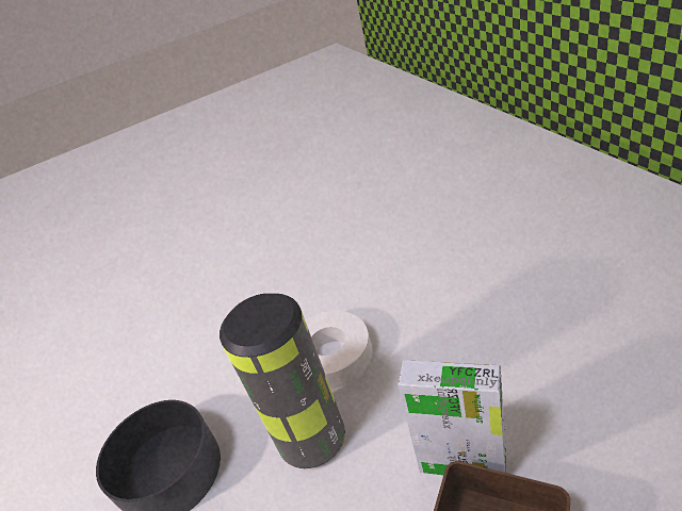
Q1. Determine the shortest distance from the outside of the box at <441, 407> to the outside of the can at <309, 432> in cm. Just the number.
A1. 5.9

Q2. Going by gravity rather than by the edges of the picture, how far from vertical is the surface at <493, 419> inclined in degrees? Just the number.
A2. 0

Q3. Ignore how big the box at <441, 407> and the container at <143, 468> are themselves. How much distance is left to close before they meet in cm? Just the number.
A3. 15.2

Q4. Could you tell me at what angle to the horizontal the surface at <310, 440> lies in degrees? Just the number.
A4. 90

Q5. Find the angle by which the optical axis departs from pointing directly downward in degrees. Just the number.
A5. 52

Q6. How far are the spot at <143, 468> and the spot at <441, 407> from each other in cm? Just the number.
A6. 25.0

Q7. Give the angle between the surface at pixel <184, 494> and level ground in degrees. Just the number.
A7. 89

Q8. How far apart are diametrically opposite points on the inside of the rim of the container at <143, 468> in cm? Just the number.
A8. 7.9

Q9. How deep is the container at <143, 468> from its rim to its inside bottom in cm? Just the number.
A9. 3.2

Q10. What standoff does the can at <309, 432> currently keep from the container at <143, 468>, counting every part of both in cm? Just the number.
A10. 4.6

